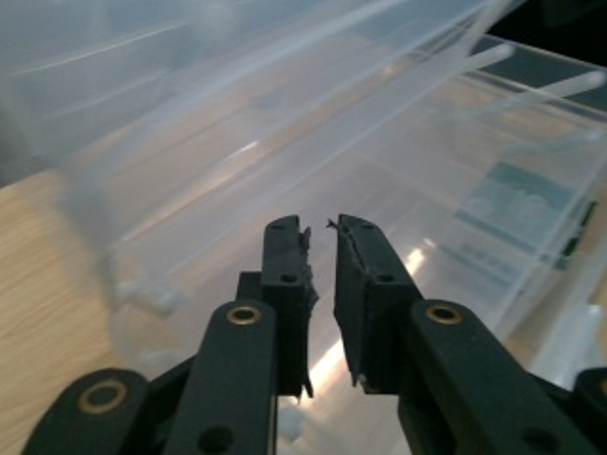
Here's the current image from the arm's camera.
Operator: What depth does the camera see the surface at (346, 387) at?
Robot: Around 0.290 m.
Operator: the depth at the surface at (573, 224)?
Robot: Around 0.402 m.
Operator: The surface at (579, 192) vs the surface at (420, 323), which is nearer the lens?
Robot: The surface at (420, 323).
